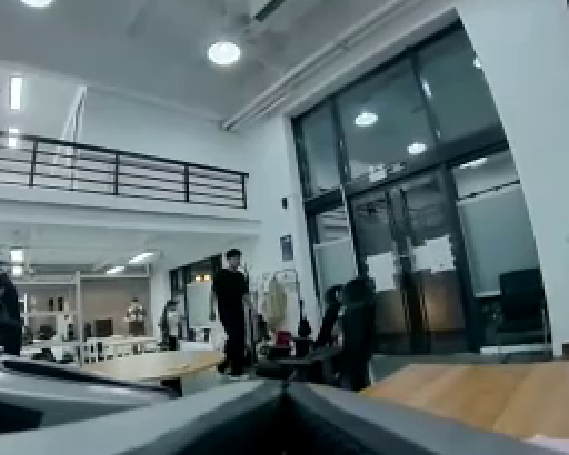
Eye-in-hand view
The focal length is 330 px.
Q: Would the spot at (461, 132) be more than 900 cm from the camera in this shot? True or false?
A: False.
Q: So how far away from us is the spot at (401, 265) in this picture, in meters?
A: About 4.692 m.
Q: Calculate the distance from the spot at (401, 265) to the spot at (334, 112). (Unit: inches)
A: About 114.7 in.
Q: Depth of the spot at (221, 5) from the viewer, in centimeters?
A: About 488.6 cm.
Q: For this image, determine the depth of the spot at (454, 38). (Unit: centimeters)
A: About 411.8 cm.
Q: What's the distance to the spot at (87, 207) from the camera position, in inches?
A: About 175.2 in.
